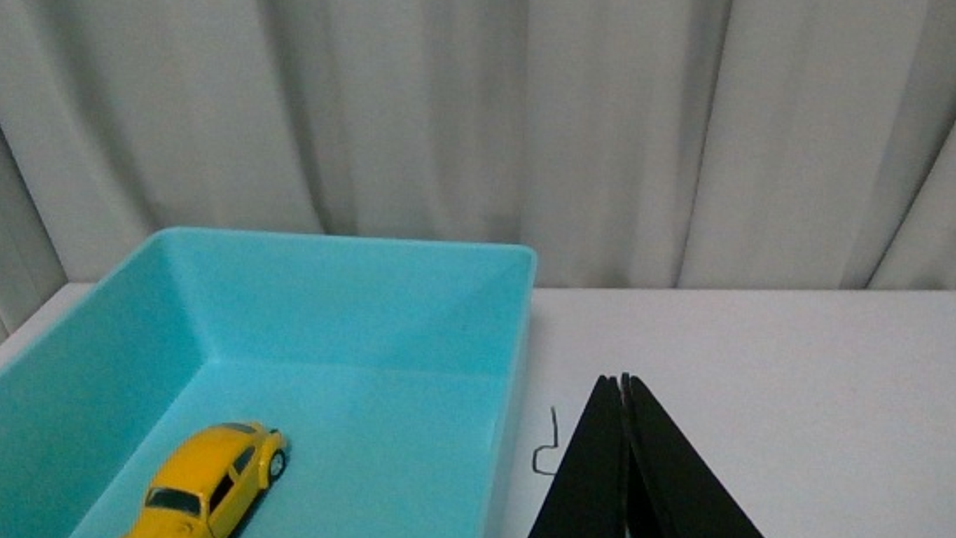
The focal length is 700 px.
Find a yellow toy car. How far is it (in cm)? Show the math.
Location: (203, 489)
Edge pixels: (150, 485), (228, 535)
Apparent size = sqrt((228 - 150)**2 + (535 - 485)**2) = 93 px
Real size ~ 4.5 cm
Depth = focal length * real size / apparent size = 700 * 4.5 / 93 = 33.9 cm
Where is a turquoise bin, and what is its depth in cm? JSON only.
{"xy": [429, 353], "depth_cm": 46.2}
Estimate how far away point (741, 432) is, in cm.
43.5
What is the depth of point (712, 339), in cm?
51.0
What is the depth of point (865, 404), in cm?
45.6
